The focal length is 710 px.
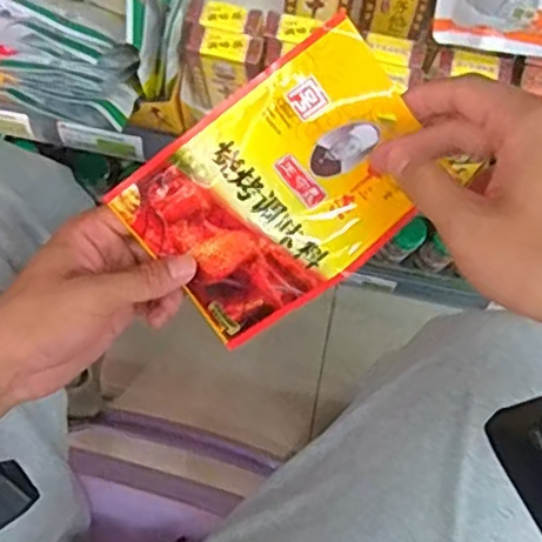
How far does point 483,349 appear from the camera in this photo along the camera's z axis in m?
0.485

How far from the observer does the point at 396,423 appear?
1.544ft

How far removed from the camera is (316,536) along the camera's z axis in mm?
451

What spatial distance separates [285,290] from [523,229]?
0.158 m

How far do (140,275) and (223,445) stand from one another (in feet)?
1.802

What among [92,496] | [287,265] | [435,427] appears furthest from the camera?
[92,496]

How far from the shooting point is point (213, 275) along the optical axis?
408 millimetres

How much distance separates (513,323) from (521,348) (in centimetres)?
2.7

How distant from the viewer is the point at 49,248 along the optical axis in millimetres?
399

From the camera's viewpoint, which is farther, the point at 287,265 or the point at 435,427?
the point at 435,427

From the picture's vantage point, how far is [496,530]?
0.446m

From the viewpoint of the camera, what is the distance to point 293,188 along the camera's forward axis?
0.376m

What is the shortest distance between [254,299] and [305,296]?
0.030 meters

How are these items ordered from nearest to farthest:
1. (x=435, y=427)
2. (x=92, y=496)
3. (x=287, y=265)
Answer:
(x=287, y=265), (x=435, y=427), (x=92, y=496)

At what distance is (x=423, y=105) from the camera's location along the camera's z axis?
13.67 inches

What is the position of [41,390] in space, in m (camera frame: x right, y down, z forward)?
(-0.131, 0.069, 0.407)

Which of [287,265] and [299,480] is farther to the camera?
[299,480]

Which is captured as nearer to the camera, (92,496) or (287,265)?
(287,265)

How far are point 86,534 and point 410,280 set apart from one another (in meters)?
0.480

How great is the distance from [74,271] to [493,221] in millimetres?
222

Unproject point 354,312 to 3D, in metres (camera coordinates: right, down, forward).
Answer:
(0.119, 0.058, 1.006)

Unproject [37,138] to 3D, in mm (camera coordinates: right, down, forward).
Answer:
(-239, -136, 721)

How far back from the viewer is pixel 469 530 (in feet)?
1.424
